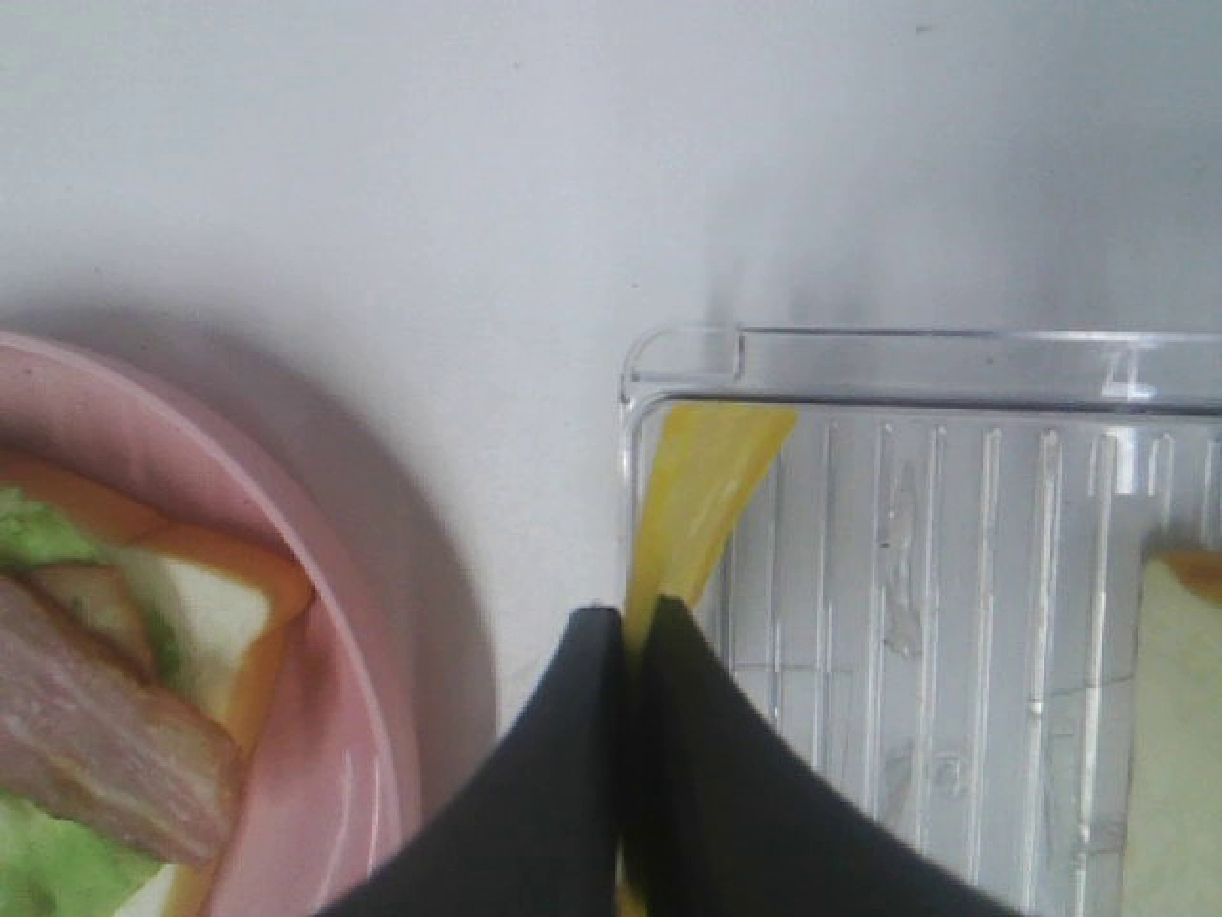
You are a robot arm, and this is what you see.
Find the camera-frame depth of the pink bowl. 9.1 inches
